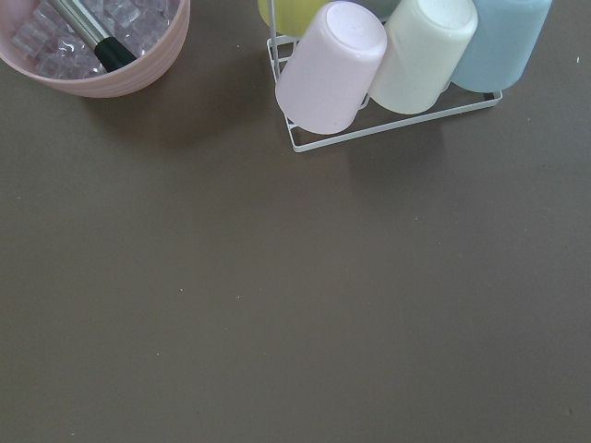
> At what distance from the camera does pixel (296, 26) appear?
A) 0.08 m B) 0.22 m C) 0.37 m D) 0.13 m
C) 0.37 m
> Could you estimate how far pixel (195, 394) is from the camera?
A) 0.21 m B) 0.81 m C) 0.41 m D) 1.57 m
C) 0.41 m
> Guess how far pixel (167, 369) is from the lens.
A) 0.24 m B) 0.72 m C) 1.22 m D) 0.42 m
D) 0.42 m
